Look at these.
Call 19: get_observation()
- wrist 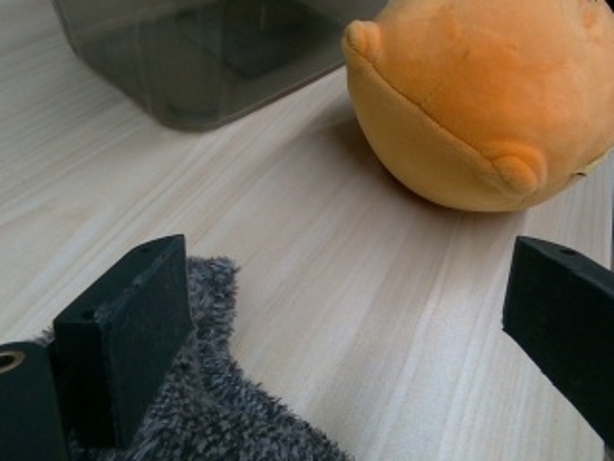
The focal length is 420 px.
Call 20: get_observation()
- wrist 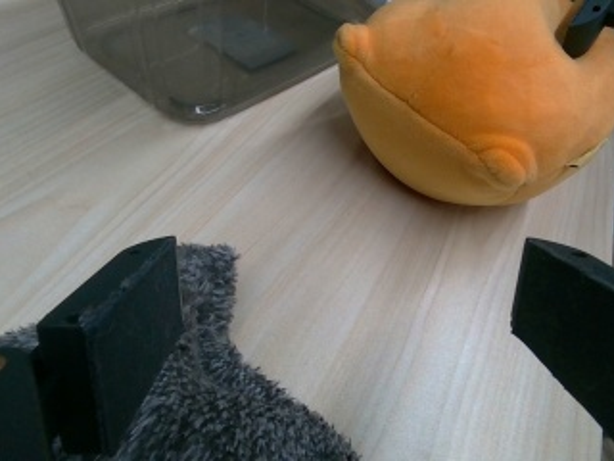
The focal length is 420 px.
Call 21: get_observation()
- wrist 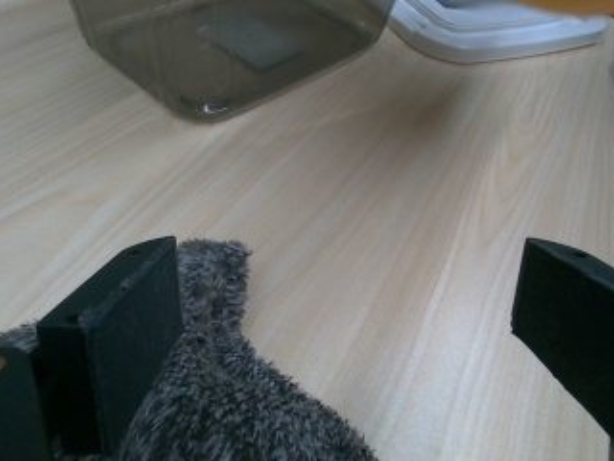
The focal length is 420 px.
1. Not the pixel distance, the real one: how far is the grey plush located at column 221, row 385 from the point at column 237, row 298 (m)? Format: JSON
{"value_m": 0.051}
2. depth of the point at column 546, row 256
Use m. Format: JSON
{"value_m": 0.077}
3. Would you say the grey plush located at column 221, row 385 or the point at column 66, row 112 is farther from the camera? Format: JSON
{"value": "point at column 66, row 112"}
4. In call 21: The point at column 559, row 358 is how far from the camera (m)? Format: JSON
{"value_m": 0.074}
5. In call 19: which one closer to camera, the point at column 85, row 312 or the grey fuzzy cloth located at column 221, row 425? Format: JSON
{"value": "point at column 85, row 312"}
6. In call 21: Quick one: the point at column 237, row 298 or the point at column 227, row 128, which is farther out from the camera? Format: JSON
{"value": "point at column 227, row 128"}
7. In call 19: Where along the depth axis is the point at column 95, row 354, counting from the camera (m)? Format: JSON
{"value_m": 0.063}
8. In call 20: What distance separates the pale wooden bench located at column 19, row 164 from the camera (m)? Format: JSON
{"value_m": 0.204}
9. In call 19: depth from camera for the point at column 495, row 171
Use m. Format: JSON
{"value_m": 0.169}
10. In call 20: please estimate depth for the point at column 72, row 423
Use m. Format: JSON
{"value_m": 0.064}
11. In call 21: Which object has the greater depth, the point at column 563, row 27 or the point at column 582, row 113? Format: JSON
{"value": "point at column 563, row 27"}
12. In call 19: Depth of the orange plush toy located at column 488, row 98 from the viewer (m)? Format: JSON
{"value_m": 0.165}
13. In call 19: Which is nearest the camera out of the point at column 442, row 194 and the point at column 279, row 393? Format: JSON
{"value": "point at column 279, row 393"}
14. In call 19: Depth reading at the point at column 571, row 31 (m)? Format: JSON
{"value_m": 0.171}
